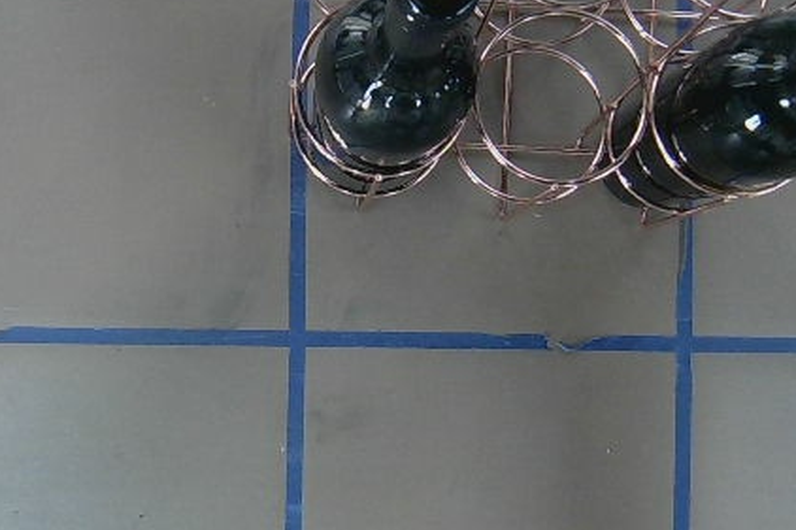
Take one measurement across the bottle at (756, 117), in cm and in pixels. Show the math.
True size ≈ 6.8 cm
Edge pixels: (732, 32), (776, 183)
Size in pixels = √((776 - 732)² + (183 - 32)²) = 157 px
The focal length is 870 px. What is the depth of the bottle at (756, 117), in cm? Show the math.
Depth = focal length × true size / size in pixels = 870 × 6.8 / 157 = 37.7 cm
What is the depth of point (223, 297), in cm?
53.2
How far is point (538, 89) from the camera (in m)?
0.53
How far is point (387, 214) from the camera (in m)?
0.53
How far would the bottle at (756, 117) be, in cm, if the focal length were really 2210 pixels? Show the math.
Depth = focal length × true size / size in pixels = 2210 × 6.8 / 157 = 95.7 cm
